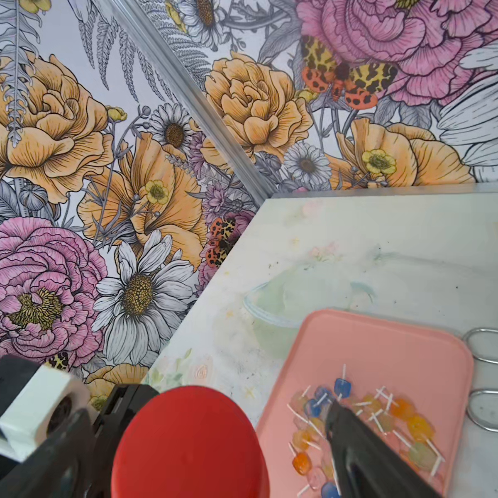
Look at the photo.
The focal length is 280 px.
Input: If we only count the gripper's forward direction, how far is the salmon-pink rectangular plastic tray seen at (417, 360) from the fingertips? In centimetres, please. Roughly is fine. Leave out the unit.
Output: 20
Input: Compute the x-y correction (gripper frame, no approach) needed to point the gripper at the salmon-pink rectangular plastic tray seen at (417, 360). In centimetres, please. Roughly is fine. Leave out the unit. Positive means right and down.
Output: (+25, +17)
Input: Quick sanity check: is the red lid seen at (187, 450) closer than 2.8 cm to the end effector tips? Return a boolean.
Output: true
